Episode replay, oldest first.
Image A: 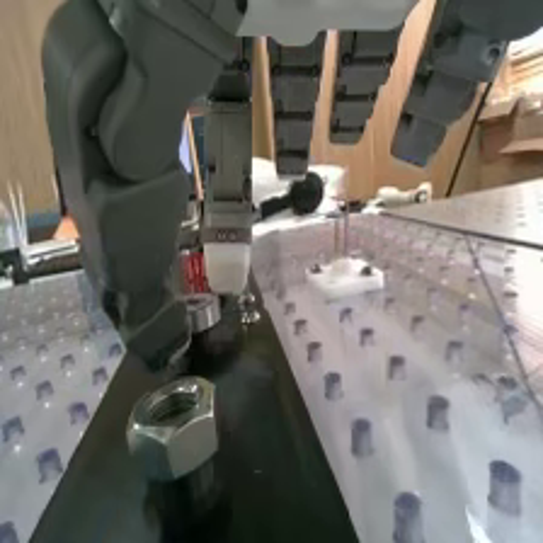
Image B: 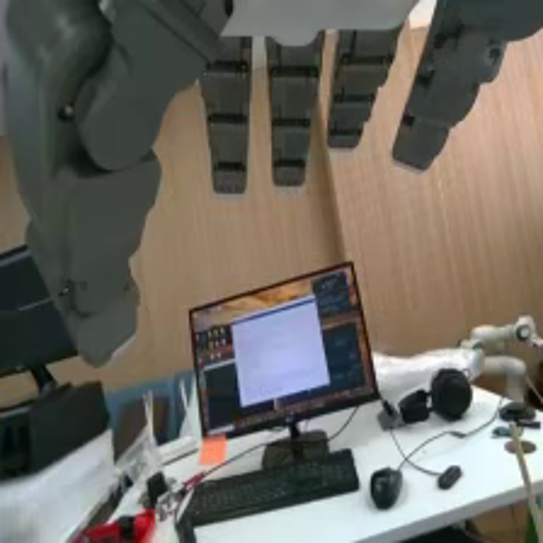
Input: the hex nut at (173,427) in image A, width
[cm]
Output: Around 1.9 centimetres, I'd say.
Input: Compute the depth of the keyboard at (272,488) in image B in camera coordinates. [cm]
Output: The keyboard at (272,488) in image B sits about 80.6 centimetres away.
